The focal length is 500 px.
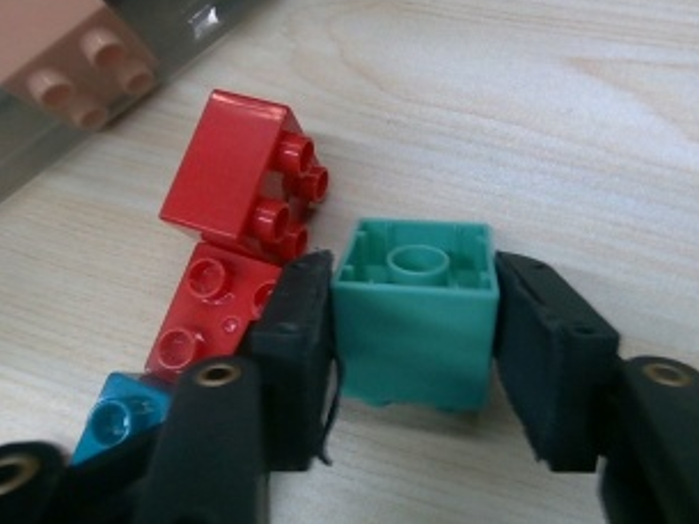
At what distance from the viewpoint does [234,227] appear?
102mm

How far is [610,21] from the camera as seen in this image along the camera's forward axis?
13.3 centimetres

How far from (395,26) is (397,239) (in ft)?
0.25

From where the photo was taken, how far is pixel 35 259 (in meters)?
0.14

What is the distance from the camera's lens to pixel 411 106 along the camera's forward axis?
0.449ft

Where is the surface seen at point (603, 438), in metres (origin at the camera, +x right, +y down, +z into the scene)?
(0.037, 0.026, 0.071)

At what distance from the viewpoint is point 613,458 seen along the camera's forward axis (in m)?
0.07

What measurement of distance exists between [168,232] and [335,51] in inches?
2.79

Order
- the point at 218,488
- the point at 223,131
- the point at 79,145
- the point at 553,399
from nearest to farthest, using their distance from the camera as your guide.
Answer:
the point at 218,488, the point at 553,399, the point at 223,131, the point at 79,145

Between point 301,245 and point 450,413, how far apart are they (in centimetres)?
5.4

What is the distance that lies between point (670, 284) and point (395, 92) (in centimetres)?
8.6

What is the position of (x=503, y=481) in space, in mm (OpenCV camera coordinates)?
(35, 50, 111)

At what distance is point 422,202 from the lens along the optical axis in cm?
12.9

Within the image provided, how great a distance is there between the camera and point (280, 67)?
0.481 feet

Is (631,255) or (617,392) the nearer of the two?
(617,392)

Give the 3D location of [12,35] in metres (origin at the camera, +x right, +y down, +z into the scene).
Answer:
(-0.078, -0.053, 0.118)

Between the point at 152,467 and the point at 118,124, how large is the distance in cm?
12.6

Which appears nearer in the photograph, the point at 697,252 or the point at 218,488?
the point at 218,488

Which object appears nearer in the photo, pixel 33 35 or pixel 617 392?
pixel 617 392

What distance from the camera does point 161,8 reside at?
153 millimetres

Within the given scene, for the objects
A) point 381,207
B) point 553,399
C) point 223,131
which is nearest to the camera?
point 553,399

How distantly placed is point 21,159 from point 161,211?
75 mm

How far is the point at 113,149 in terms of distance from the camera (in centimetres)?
15.0
